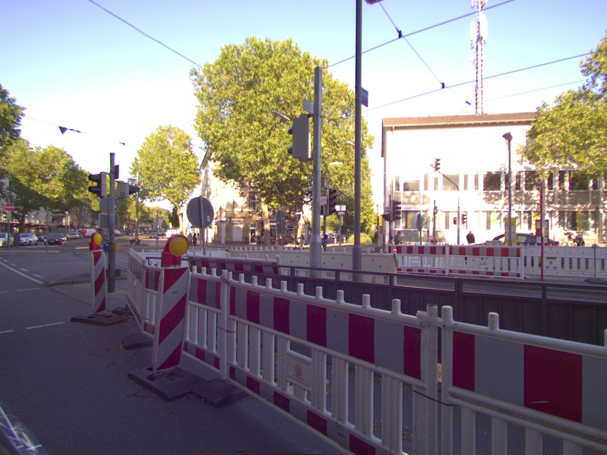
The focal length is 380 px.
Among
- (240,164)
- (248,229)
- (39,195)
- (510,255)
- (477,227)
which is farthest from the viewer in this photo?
(39,195)

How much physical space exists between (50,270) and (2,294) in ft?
22.8

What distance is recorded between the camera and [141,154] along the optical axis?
198ft

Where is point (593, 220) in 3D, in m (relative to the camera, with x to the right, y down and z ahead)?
(27.00, -0.67, 35.26)

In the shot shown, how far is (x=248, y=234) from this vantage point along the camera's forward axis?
53.5 meters

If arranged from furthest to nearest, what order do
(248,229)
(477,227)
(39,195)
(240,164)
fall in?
(39,195) → (248,229) → (477,227) → (240,164)

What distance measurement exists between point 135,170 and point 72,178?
19572 mm

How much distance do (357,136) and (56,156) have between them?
75.0m

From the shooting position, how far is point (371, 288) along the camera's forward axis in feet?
34.4

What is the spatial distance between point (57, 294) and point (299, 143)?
24.9 ft

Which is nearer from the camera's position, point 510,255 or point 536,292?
point 536,292

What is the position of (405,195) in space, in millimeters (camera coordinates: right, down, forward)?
(10259, -3107, 37982)

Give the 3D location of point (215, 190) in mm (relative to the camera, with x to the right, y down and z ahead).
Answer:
(-13863, -5681, 59384)

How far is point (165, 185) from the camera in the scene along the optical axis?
60.9m

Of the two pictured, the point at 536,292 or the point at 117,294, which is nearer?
the point at 117,294

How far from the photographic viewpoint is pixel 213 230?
61.9 meters

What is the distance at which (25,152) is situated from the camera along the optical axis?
6389 centimetres

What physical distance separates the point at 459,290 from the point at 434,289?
0.97 metres

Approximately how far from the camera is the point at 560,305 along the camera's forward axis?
26.3 ft

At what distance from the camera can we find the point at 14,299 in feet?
27.6

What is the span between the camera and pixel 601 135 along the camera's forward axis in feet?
88.6

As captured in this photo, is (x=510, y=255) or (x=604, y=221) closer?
(x=510, y=255)

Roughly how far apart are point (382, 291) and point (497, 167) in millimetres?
32099
